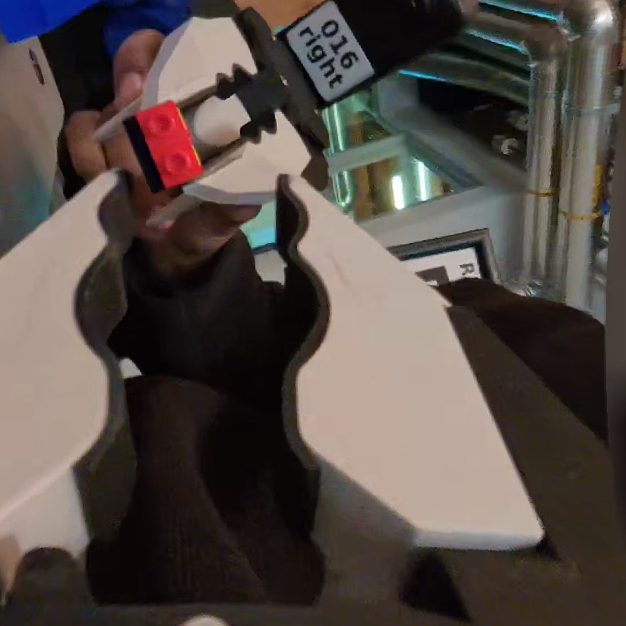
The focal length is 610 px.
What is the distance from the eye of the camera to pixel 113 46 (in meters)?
2.256

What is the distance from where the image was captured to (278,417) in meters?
0.346

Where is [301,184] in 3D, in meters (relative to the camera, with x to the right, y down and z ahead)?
(-0.003, -0.027, 0.126)

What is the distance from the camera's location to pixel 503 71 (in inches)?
132.78

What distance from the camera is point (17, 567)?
0.064m

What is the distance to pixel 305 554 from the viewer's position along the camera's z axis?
25.4cm

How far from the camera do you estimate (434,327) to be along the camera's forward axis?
0.095 m

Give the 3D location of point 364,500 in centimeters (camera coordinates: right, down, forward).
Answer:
(0.5, 2.0, 7.2)

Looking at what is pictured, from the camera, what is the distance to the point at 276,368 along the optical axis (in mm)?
400

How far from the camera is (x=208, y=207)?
28.4cm

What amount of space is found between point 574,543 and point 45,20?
0.341 metres

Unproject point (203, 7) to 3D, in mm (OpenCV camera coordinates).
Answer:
(-40, -111, 207)

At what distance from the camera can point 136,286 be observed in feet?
1.180
